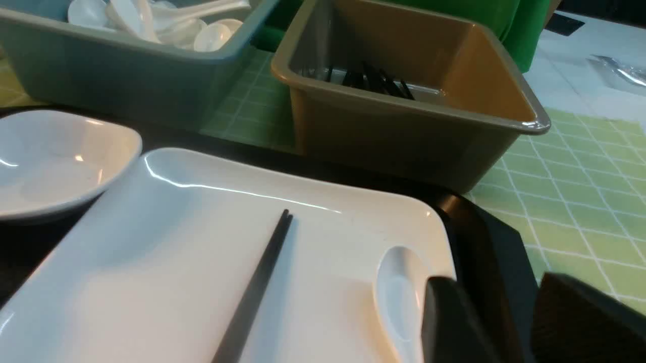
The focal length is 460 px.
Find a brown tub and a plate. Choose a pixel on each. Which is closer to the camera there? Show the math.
Brown tub: at (434, 139), depth ≈ 37.4 cm
Plate: at (128, 298), depth ≈ 26.6 cm
Compare the depths: 26.6 < 37.4
Closer: plate
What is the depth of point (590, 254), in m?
0.378
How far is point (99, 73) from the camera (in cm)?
39.0
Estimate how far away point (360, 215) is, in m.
0.353
